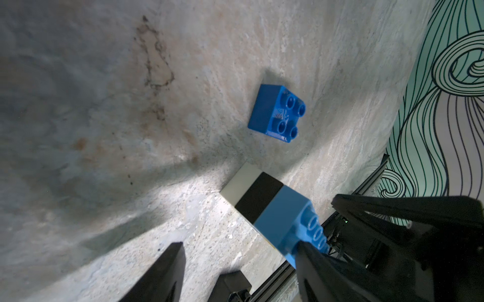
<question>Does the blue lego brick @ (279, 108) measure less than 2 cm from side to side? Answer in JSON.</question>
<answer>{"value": false}</answer>
